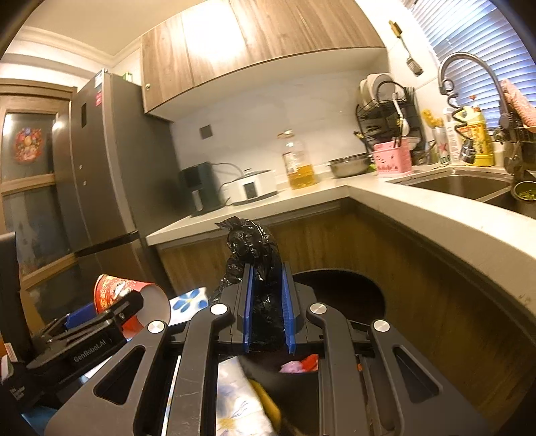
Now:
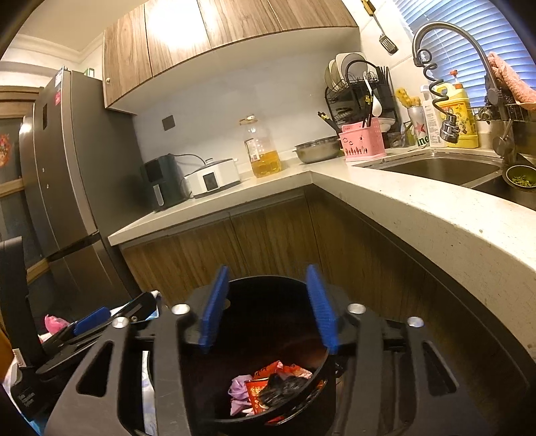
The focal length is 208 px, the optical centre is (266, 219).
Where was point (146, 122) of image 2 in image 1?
[183, 129]
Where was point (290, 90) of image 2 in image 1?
[323, 106]
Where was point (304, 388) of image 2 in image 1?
moved
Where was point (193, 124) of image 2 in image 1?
[231, 135]
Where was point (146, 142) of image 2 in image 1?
[182, 149]
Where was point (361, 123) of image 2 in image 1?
[392, 143]
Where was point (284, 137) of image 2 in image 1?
[318, 152]
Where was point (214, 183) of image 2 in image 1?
[253, 192]
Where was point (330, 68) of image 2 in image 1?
[361, 88]
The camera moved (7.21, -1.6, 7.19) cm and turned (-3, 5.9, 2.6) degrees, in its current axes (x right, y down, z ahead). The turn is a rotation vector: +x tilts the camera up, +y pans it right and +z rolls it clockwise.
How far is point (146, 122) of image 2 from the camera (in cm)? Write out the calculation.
Match in image 1: (183, 129)
Lens distortion: too large to triangulate
Depth: about 118.0 cm
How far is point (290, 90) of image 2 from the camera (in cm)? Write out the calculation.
Match in image 1: (323, 106)
Lens distortion: too large to triangulate
Depth: about 113.8 cm
